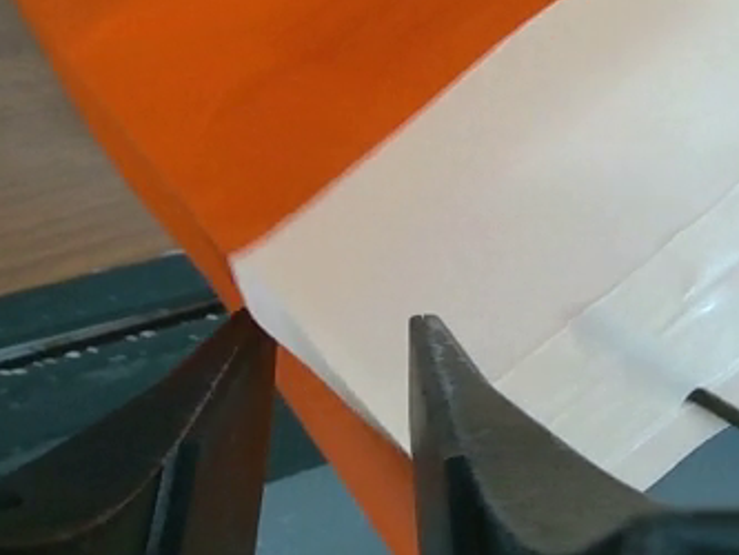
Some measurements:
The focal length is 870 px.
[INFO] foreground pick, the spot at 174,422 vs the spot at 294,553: spot at 174,422
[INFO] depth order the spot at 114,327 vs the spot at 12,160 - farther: spot at 114,327
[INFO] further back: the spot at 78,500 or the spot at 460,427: spot at 460,427
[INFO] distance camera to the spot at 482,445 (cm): 9
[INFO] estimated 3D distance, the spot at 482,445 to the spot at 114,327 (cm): 35
